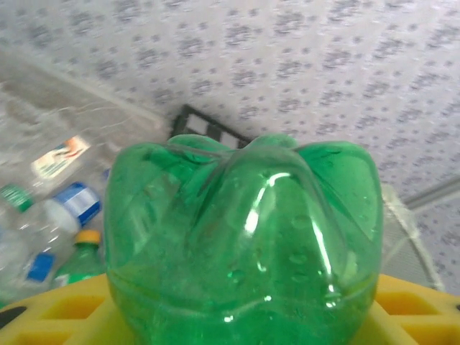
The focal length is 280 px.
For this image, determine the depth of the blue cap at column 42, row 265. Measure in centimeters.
32.5 centimeters
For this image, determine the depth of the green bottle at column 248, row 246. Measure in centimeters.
5.5 centimeters
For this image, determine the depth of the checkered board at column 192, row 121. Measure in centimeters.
58.9 centimeters
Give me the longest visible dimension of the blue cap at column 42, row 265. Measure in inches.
1.2 inches
